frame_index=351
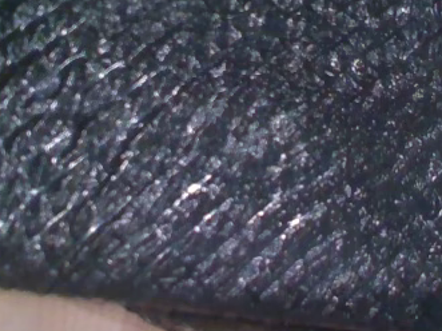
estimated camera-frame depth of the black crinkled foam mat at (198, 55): 24.5 cm.
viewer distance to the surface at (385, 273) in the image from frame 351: 22.7 cm.
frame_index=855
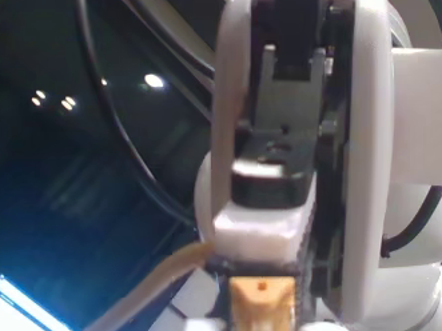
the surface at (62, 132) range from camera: 289.0 cm.
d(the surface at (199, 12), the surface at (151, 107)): 45.5 cm.
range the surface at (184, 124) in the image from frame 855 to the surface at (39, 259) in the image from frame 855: 71.7 cm.
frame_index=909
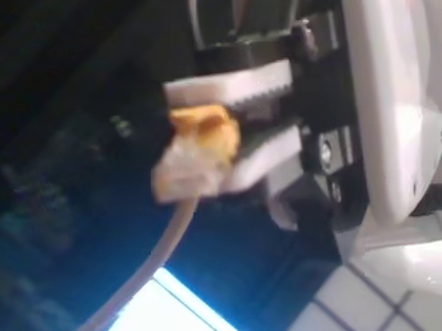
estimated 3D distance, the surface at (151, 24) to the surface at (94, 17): 19.2 cm.
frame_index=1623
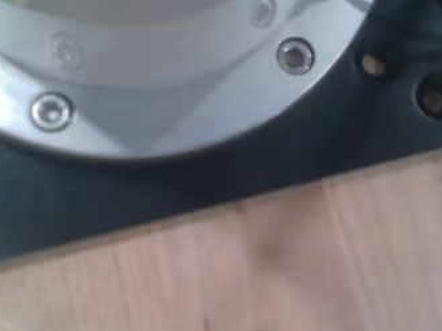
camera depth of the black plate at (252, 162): 17.2 cm.
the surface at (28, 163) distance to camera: 17.2 cm.
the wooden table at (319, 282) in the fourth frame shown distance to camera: 19.1 cm.
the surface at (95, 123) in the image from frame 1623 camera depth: 16.5 cm.
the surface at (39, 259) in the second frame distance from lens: 289.4 cm.
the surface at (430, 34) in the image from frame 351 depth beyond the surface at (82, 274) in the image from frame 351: 4.2 cm.
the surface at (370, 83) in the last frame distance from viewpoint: 18.0 cm.
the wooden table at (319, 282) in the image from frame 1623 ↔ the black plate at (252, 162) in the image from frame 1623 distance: 3.8 cm.
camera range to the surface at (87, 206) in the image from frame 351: 22.3 cm.
